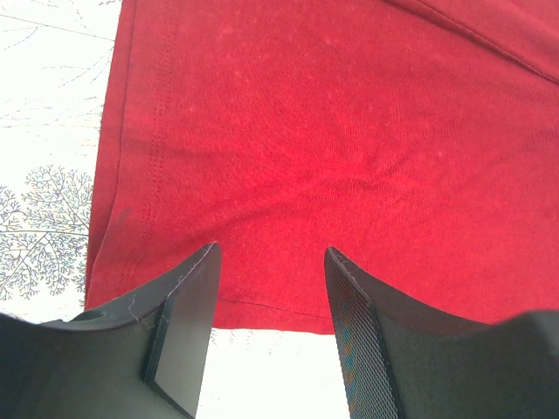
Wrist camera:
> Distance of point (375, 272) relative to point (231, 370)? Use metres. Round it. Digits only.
0.13
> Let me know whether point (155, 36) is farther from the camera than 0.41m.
No.
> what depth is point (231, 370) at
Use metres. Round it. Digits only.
0.25
